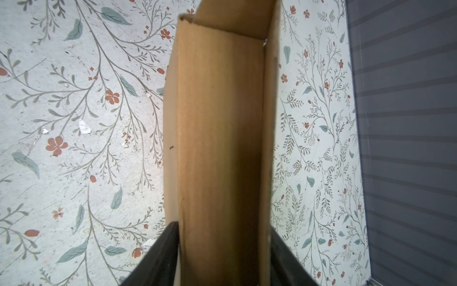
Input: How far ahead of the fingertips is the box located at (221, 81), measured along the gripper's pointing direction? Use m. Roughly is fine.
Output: 0.02 m
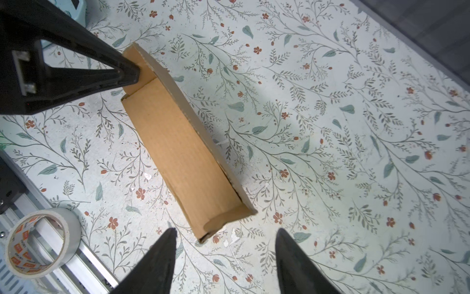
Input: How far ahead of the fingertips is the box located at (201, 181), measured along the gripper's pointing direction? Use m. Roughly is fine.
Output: 0.06 m
